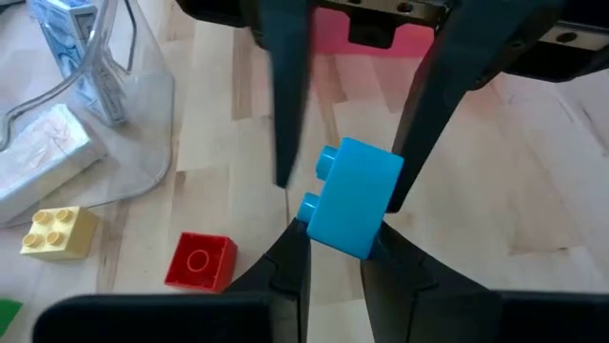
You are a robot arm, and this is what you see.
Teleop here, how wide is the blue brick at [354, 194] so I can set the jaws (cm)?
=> Probably around 1.8 centimetres.
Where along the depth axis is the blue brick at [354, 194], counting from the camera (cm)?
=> About 8.2 centimetres from the camera.
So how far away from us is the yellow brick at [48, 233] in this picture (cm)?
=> Depth: 20.0 centimetres.
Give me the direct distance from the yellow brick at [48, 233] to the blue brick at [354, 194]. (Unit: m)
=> Approximately 0.220 metres.
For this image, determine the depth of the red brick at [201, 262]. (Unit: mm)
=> It's about 185 millimetres away.
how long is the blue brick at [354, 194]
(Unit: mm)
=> That's around 30 millimetres.
